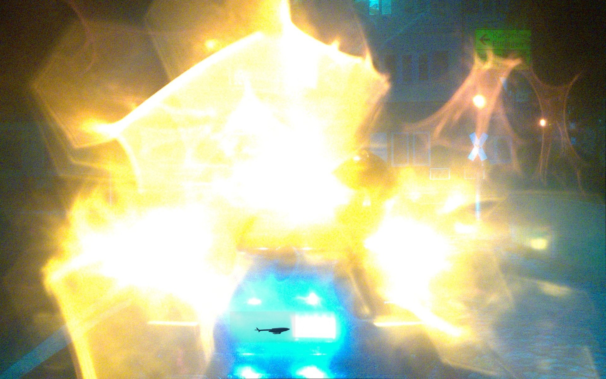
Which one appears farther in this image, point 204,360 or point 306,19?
point 306,19

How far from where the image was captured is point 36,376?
7.93 m

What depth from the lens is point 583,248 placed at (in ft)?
43.6

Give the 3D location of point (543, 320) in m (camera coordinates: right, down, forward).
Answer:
(2.14, 1.18, 9.56)

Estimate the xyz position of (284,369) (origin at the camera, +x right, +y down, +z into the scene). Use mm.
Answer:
(-86, 951, 5635)

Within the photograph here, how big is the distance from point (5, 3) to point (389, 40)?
2937 centimetres

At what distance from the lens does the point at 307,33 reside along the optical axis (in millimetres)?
50619

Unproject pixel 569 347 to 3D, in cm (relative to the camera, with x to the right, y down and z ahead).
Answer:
(203, 121, 817)

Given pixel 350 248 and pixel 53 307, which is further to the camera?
pixel 53 307

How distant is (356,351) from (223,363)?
2.28 ft

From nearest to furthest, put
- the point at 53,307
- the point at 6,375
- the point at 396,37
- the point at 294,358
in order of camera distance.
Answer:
the point at 294,358 < the point at 6,375 < the point at 53,307 < the point at 396,37

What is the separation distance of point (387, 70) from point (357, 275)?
44.8 metres

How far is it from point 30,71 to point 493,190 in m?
47.1

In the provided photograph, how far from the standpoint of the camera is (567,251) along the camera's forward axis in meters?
14.0

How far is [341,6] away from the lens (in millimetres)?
50391

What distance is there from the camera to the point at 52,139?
51667 mm

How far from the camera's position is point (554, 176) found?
56.1 ft

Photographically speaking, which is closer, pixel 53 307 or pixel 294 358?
pixel 294 358

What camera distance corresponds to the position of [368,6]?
50113 millimetres

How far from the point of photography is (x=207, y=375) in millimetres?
5678

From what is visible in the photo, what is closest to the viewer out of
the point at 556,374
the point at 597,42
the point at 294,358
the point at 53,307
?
the point at 294,358

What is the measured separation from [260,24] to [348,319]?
152ft

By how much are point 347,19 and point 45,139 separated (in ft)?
50.6
